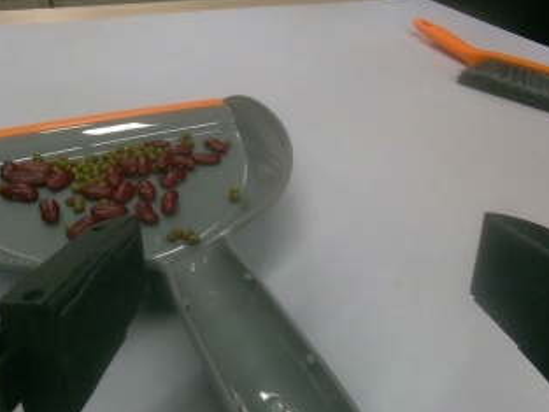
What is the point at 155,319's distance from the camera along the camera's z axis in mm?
149

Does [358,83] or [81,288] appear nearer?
[81,288]

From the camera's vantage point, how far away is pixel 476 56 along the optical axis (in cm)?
41.7

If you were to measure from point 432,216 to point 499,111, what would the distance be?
0.195 m

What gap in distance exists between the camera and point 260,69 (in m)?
0.336

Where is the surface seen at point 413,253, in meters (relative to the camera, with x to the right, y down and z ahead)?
(0.073, 0.025, 0.200)

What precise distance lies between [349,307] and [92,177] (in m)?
0.144

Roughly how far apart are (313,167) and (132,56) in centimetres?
18.9

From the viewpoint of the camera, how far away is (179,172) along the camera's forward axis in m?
0.211

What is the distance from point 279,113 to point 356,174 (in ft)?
0.265

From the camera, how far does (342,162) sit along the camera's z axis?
0.251 meters

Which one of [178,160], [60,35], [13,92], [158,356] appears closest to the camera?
[158,356]

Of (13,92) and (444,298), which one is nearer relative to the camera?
(444,298)

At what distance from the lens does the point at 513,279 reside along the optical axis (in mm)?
78

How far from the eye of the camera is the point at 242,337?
11.3cm

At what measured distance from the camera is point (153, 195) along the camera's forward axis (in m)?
0.195

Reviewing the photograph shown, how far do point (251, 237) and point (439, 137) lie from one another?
18.9cm

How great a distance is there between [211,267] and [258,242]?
5.9 centimetres

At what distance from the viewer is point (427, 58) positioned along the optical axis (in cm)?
42.4

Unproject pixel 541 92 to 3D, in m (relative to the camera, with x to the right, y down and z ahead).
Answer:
(0.262, -0.112, 0.372)

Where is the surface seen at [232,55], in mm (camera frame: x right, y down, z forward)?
(-39, -138, 349)

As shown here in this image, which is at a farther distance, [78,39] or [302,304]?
[78,39]

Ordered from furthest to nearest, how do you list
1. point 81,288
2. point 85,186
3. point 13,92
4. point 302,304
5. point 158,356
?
point 13,92, point 85,186, point 302,304, point 158,356, point 81,288
